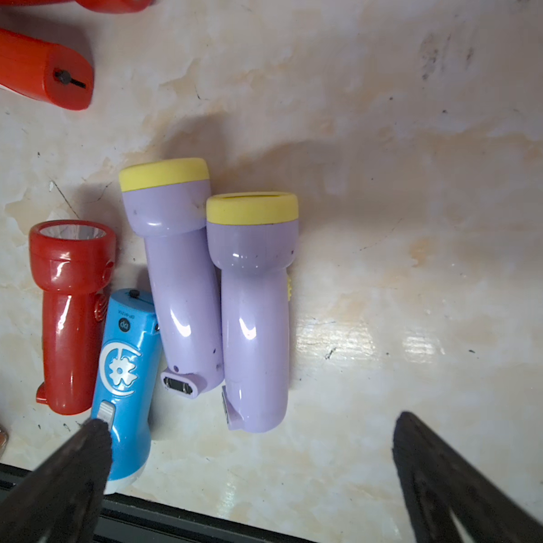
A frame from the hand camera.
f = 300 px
1. remaining gripper advance to the red flashlight at (71,245)? [inches] A rough figure will do. Number only.
4
2. In the left-right direction, how far is the white emblem at (119,379) from the fingers? [inches] A rough figure will do. Number only. Use signs: + is right.
-3
3. How should I move — left/right, up/down — so the gripper aims at the red flashlight at (71,245)? [inches] A rough figure will do. Number only. Use signs: + is right and down.
-4, -1
4. Can you confirm the jaws are lined up with the lilac flashlight at (252,227) to within 0.6 inches? Return a boolean.
false
5. Estimate depth: the lilac flashlight at (252,227). [inches] A rough figure will do. Number only.
5
6. Depth estimate for the white emblem at (119,379), please. [inches] A rough figure will do. Number only.
7
